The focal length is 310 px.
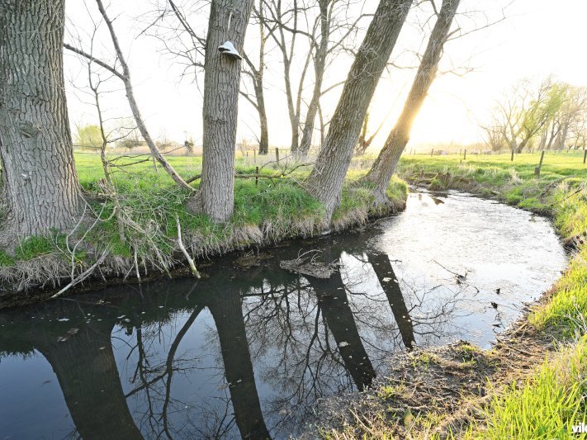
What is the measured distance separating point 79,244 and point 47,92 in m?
2.25

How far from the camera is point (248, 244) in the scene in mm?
6560

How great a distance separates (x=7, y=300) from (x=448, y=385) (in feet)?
19.2

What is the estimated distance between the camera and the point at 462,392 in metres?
2.67

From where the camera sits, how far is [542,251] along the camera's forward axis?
6.31 metres

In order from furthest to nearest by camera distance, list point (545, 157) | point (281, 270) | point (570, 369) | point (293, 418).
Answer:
1. point (545, 157)
2. point (281, 270)
3. point (293, 418)
4. point (570, 369)

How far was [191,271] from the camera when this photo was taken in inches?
221

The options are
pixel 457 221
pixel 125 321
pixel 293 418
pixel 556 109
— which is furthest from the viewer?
pixel 556 109

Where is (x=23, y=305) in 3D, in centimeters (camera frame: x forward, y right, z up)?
(456, -387, -122)

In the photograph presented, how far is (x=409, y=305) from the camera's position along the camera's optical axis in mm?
4520

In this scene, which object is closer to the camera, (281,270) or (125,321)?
(125,321)

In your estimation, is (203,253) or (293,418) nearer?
(293,418)

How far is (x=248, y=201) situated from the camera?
22.1ft

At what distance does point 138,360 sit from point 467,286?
487 centimetres

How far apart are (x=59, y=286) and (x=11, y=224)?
1.14m

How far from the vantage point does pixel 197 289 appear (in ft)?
17.1

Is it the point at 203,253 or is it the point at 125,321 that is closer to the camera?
the point at 125,321

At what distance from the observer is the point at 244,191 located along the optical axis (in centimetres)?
702

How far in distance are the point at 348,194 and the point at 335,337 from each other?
525 cm

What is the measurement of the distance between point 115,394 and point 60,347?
1267 mm

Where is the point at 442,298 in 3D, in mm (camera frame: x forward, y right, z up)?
(4620, 2281, -1200)

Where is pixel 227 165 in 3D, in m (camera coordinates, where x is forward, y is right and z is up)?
(5.77, -1.22, 1.02)

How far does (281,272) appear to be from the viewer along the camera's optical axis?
5.79 m
